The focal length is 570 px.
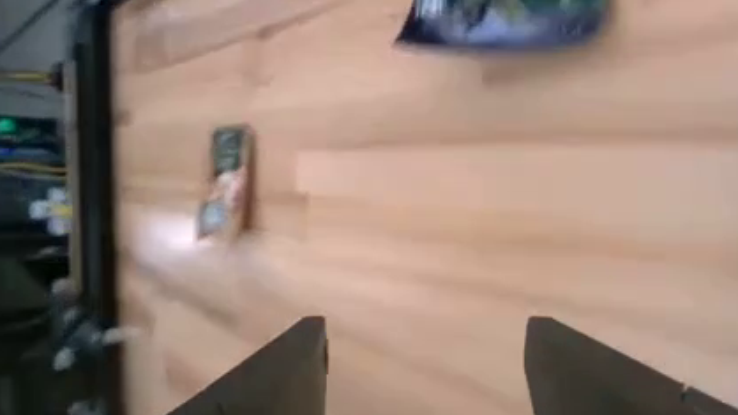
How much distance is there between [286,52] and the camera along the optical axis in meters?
0.32

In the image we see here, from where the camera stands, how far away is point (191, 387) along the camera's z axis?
431 mm

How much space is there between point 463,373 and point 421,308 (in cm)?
3.3

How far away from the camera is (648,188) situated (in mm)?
167

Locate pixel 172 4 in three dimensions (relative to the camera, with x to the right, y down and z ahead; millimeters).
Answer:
(-148, -152, 442)

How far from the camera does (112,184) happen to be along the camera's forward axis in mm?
568

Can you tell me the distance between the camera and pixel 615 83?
0.17 m

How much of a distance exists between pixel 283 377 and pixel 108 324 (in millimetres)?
558

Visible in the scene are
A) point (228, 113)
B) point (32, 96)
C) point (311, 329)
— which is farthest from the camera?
point (32, 96)

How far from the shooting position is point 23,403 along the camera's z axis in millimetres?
526

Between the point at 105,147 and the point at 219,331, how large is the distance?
27.4cm

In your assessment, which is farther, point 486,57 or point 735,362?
point 486,57

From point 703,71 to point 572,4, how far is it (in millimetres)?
45

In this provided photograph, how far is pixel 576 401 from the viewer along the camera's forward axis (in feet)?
0.27

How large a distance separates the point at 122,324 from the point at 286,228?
1.069 ft

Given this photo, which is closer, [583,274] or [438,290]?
[583,274]

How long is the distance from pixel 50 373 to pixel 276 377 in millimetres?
571

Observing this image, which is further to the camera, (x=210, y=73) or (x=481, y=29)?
(x=210, y=73)

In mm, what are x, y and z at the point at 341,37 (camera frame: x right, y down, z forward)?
(-13, -81, 280)

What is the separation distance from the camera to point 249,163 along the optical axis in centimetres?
35.3

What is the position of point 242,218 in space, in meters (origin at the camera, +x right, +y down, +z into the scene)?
(-0.077, 0.007, 0.352)

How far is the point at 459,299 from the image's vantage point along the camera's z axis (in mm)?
223

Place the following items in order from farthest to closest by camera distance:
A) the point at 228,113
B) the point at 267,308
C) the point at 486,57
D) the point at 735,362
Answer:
the point at 228,113
the point at 267,308
the point at 486,57
the point at 735,362
